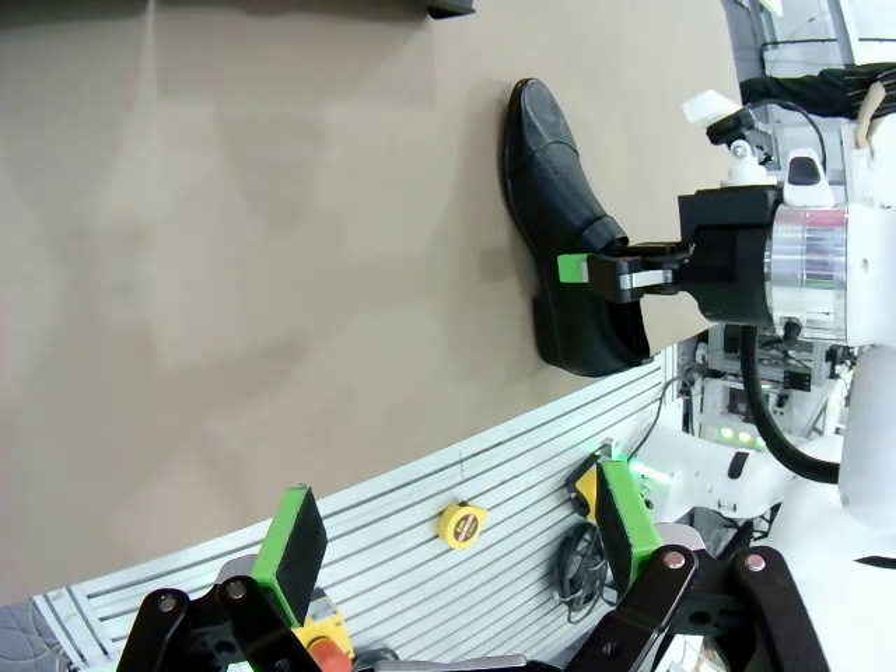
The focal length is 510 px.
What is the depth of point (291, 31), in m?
0.301
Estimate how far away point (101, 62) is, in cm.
22.8
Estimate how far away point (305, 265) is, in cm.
34.0
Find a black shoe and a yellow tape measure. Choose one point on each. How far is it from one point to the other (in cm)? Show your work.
Black shoe: pixel (590, 335), depth ~ 42.0 cm
Yellow tape measure: pixel (462, 521), depth ~ 62.6 cm
Offset across the image ~ 25.6 cm
Depth offset = 62.6 - 42.0 = 20.6 cm
Straight-line distance = sqrt(offset across the image**2 + depth offset**2) = sqrt(25.6**2 + 20.6**2) = 32.9 cm
